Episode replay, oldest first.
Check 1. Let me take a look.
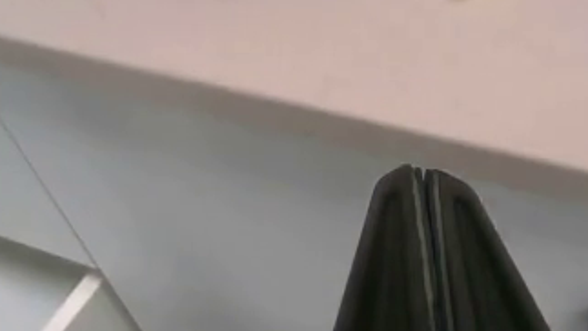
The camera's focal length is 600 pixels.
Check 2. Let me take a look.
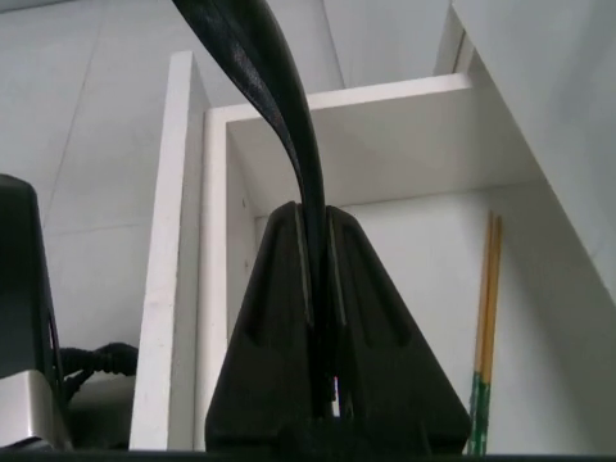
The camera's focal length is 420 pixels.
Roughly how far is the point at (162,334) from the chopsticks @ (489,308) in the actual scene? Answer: 27.1 centimetres.
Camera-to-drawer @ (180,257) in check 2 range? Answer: 22.9 centimetres.
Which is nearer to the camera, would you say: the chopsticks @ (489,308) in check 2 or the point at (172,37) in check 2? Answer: The chopsticks @ (489,308) in check 2.
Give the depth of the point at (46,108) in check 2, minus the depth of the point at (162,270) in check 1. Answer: 69.4 centimetres.
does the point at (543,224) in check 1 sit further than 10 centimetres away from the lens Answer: Yes.
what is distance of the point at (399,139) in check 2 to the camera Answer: 36.0 centimetres.
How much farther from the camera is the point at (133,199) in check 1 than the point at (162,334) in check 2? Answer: 11.6 centimetres.
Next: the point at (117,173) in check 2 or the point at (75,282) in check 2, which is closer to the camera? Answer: The point at (75,282) in check 2.
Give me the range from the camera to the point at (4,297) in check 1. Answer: 62.7 centimetres.
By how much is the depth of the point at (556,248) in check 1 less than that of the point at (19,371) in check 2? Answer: 6.2 centimetres.
